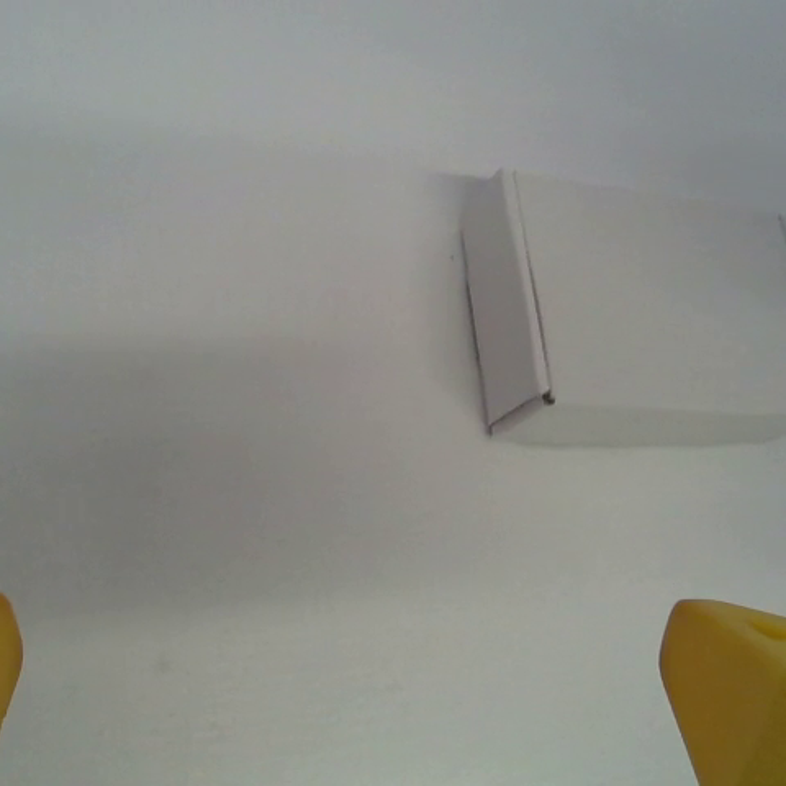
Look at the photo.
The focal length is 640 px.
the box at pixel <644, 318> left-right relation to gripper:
right
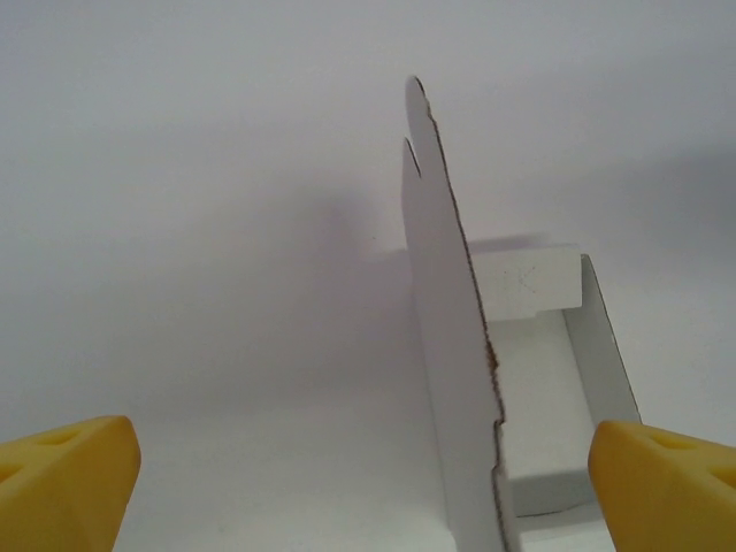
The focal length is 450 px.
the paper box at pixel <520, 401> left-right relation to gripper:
right
